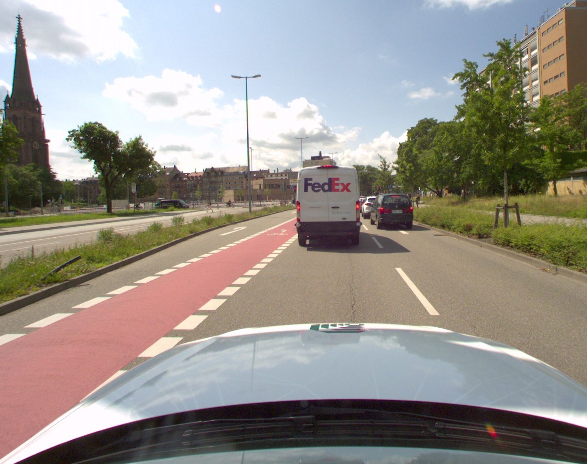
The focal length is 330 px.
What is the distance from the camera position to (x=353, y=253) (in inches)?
361

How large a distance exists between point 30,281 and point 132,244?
428cm

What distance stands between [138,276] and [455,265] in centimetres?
665

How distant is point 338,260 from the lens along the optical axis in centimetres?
838

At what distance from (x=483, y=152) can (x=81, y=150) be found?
42.8 meters

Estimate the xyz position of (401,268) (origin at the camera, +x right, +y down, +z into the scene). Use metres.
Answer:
(2.37, 0.77, 7.10)

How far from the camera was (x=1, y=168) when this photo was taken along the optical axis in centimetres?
4861

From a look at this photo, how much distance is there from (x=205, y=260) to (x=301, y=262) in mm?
2438

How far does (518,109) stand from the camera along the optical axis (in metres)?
8.73

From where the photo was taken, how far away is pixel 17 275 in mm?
6489

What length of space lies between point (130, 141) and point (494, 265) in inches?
1807

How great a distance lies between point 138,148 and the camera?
42.7 m

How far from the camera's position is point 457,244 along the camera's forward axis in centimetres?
1019

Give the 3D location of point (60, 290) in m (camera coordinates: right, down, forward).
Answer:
(-3.92, 0.94, 6.34)

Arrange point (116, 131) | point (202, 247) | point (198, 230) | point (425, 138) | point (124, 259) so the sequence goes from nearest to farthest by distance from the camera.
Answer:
point (124, 259) → point (202, 247) → point (198, 230) → point (116, 131) → point (425, 138)

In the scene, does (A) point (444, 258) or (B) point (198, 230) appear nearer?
(A) point (444, 258)

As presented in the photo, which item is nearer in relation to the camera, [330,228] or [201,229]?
[330,228]

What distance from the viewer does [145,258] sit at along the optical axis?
9.44 meters

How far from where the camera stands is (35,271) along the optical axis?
7.19 metres

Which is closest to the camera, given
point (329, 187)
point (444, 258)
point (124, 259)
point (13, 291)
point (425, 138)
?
point (13, 291)

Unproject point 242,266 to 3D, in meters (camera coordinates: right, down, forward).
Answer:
(-1.10, 0.75, 7.86)

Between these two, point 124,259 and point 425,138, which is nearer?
point 124,259

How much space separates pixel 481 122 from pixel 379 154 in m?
28.7
